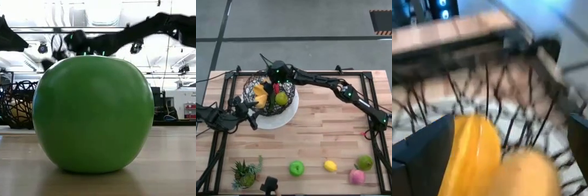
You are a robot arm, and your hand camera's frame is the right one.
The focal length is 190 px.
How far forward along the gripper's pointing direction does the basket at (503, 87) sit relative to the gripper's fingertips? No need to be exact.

0.20 m from the fingertips.

